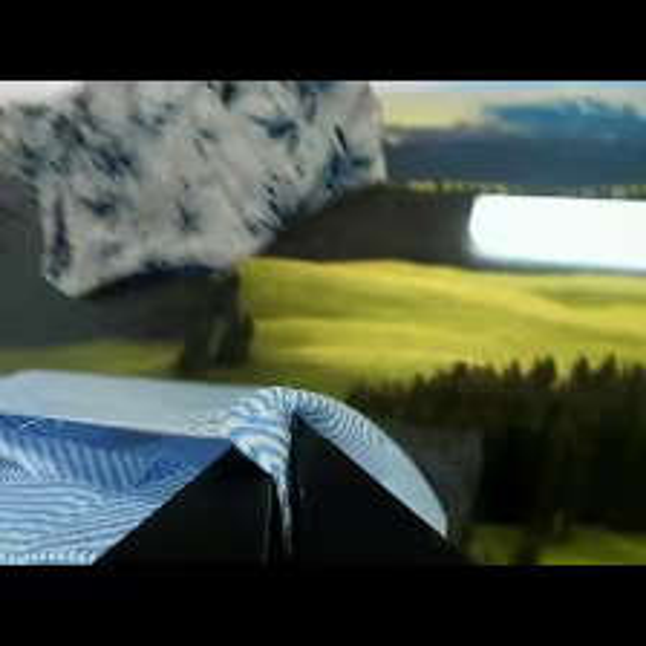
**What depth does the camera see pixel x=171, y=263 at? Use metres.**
~0.684 metres

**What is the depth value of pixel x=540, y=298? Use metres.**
~0.564 metres

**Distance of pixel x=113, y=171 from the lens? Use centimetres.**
~71.6 centimetres

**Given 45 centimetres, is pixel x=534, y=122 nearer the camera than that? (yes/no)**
No

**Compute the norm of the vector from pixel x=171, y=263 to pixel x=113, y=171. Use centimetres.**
~12.8 centimetres

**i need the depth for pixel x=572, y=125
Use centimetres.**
~58.9 centimetres

